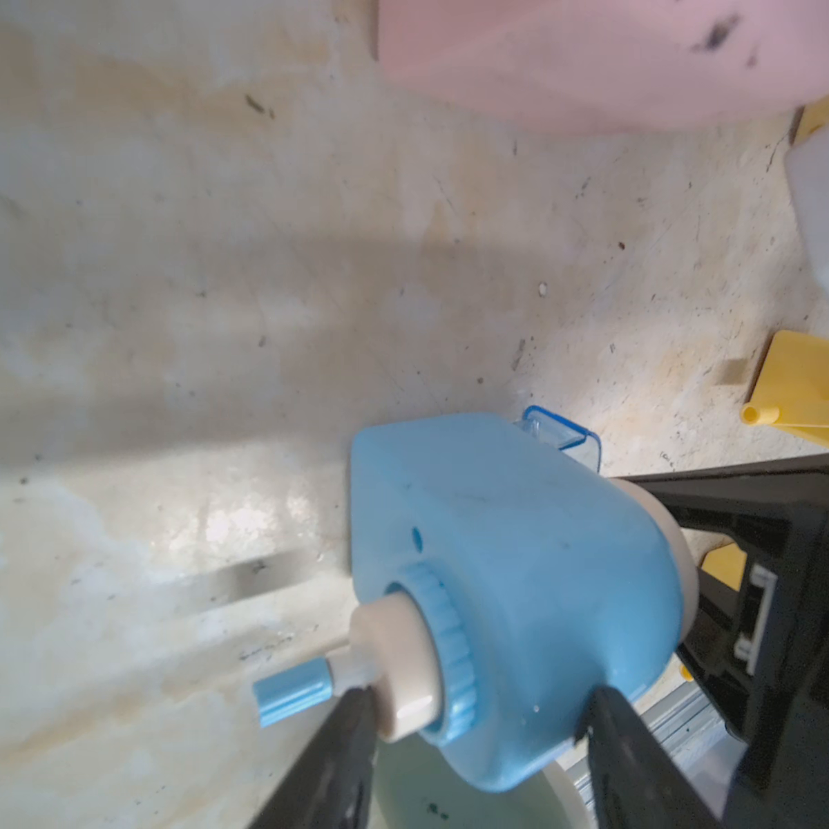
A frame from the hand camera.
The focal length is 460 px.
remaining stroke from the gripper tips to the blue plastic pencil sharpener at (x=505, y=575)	0.7 cm
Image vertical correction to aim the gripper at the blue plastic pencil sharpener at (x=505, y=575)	up
